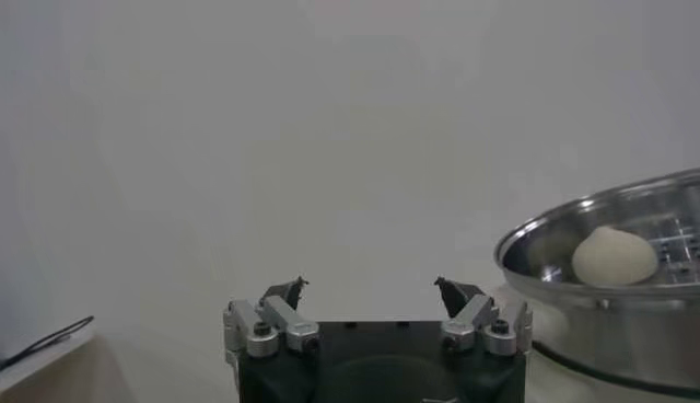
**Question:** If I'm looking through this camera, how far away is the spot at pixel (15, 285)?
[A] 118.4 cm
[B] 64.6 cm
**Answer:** [B] 64.6 cm

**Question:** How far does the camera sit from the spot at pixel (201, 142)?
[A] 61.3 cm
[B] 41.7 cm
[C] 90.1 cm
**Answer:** [A] 61.3 cm

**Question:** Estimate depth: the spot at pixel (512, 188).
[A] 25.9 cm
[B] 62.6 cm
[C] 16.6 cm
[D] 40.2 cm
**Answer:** [B] 62.6 cm

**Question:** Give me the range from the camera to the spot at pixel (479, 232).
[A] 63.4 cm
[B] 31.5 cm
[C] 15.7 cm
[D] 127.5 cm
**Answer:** [A] 63.4 cm

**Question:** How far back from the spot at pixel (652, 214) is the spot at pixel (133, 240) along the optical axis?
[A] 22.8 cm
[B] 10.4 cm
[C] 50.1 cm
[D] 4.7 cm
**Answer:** [A] 22.8 cm

